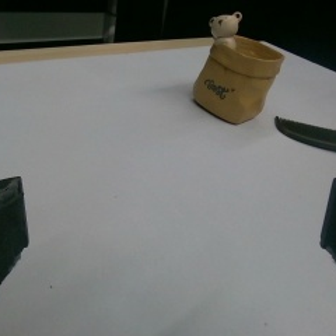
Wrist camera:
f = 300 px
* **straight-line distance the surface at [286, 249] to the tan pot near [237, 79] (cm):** 18.3
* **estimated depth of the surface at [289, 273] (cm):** 21.0
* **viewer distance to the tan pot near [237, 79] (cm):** 32.6
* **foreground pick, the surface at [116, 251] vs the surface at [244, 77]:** surface at [116, 251]
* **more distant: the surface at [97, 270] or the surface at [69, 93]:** surface at [69, 93]
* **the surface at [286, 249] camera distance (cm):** 22.6
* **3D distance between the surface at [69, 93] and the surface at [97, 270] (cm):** 22.7
